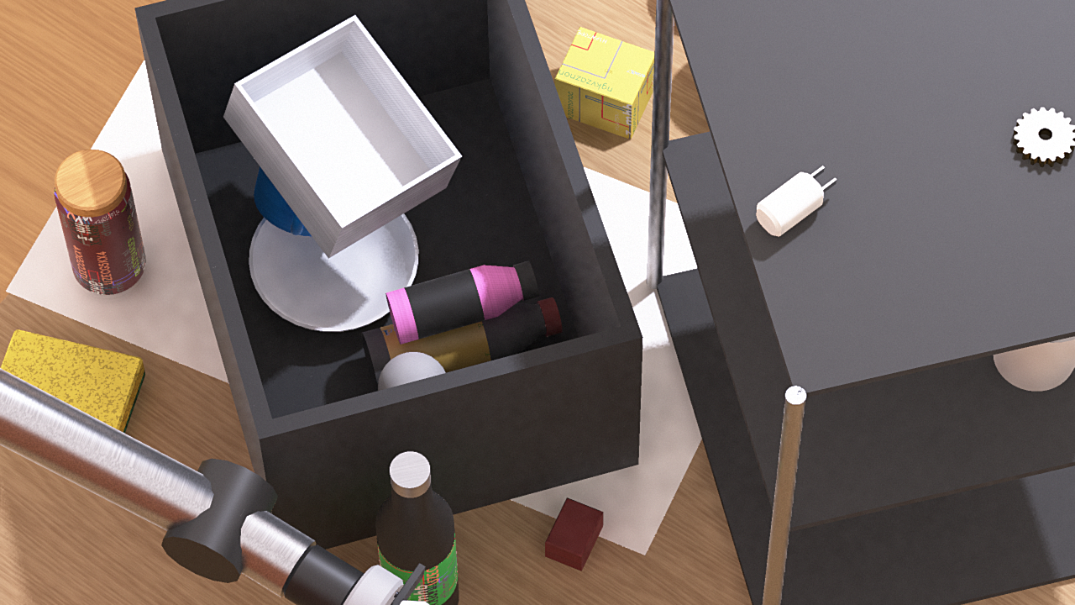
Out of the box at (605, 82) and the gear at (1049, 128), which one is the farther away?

The box.

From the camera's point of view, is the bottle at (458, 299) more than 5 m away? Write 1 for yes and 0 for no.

0

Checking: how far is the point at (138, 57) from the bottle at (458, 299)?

~1.27 m.

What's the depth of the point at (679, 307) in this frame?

~3.02 m.

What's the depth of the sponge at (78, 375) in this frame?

~2.98 m.

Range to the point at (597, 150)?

~3.11 m.

